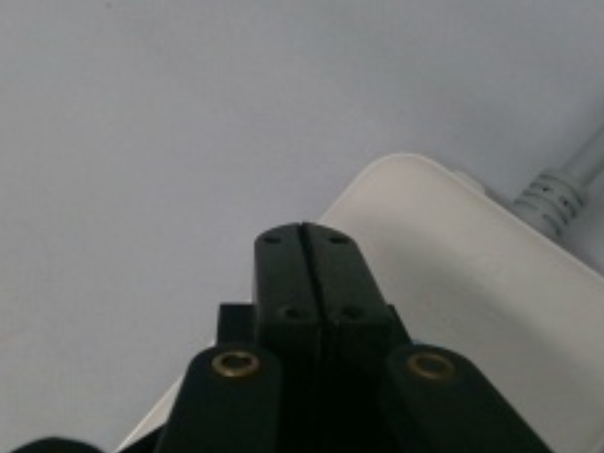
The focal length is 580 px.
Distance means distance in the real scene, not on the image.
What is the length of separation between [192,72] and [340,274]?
11.5cm

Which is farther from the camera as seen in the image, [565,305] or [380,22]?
[380,22]

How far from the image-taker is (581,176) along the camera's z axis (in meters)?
0.141

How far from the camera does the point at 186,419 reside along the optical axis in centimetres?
6.0

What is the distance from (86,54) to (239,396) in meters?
0.160

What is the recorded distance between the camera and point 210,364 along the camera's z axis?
69mm

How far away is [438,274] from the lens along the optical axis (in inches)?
4.83

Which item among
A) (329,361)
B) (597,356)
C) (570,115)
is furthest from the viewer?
(570,115)

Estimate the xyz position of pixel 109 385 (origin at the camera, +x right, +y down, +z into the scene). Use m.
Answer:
(-0.054, 0.045, 0.157)

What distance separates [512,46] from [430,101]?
2.6cm

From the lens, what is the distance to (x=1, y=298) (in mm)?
170

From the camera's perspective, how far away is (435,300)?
121 millimetres

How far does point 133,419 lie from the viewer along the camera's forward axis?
0.502 ft

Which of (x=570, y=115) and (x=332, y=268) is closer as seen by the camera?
(x=332, y=268)

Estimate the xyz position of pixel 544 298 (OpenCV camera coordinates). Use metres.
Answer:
(0.047, 0.014, 0.118)

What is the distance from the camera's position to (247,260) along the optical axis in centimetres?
15.9

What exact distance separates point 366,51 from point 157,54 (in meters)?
0.067
